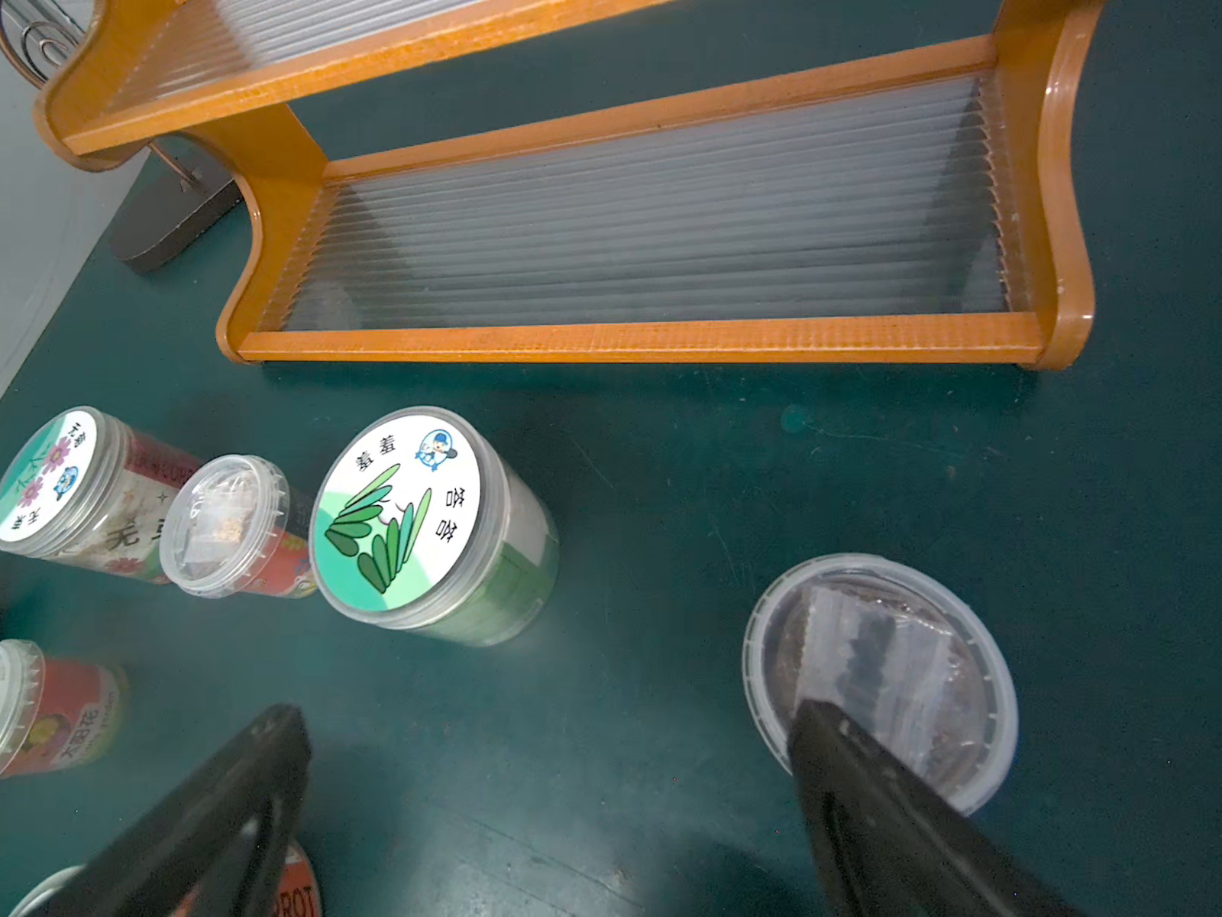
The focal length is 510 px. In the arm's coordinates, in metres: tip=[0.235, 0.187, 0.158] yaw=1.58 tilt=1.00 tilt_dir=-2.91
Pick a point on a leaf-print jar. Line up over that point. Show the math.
Leaf-print jar: at (434, 539)
Where the gripper would land: (658, 745)
Gap right in the picture ≈ -0.064 m
Gap up in the picture ≈ 0.063 m
Picture right, in the arm's axes = (cos(yaw), sin(yaw)) = (cos(1.58), sin(1.58)) = (-0.009, 1.000)
Picture up, in the arm's axes = (-sin(yaw), cos(yaw)) = (-1.000, -0.009)
Move = gap right × picture right + gap up × picture up = -0.064 × (-0.009, 1.000) + 0.063 × (-1.000, -0.009) = (-0.062, -0.065) m
Goal = tip + move = (0.235, 0.187) + (-0.062, -0.065) = (0.173, 0.122) m
Distance to move = √((-0.062)² + (-0.065)²) = 0.090 m
Lined up before moving (within 0.02 m)? 0.090 ≥ 0.02, so no
